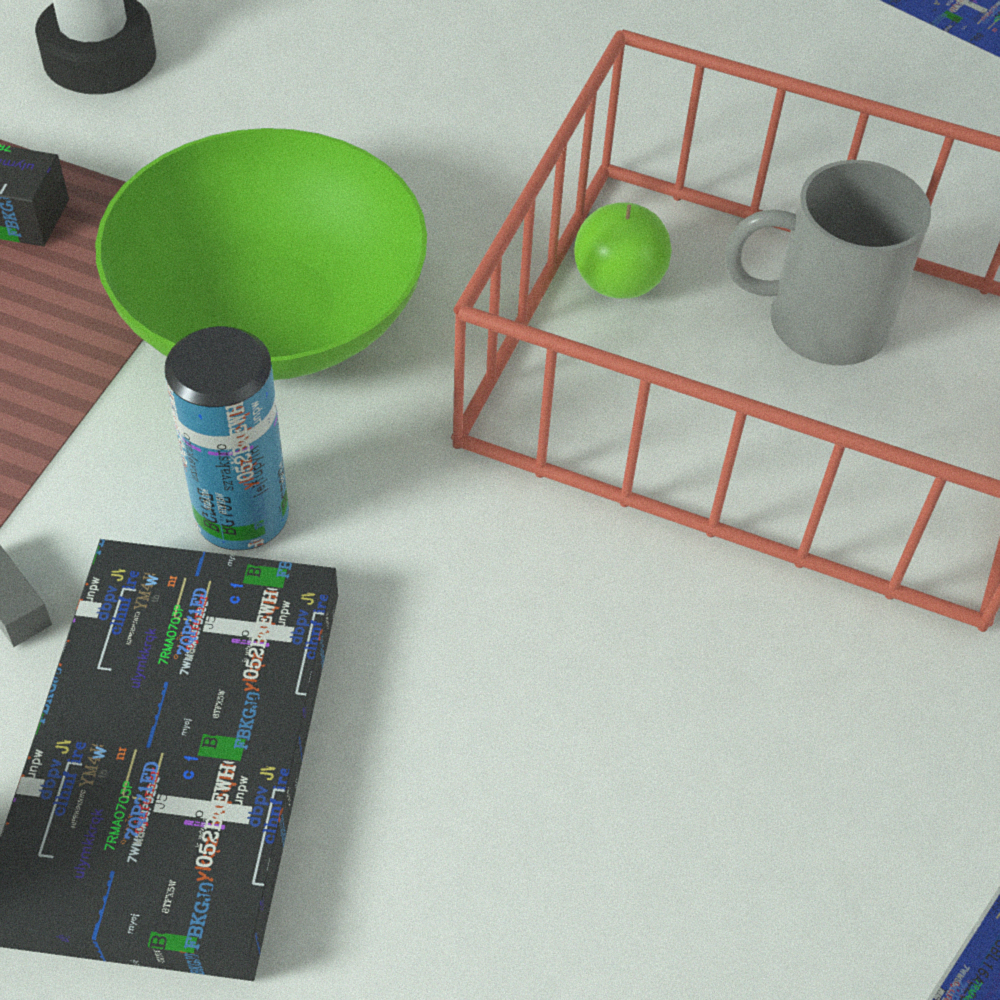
Give me the range from the camera to the mug located at (835, 276). Give it in cm.
Answer: 91.8
Give me the range from the camera to pixel (197, 887). Give it in cm.
Answer: 73.0
Give me the range from the camera to the box located at (167, 761). Give it in cm.
Answer: 76.7
Give me the range from the camera to the can located at (229, 435). Give it in cm.
Answer: 79.0
Give me the range from the camera to pixel (392, 857). Give it in cm.
Answer: 77.4
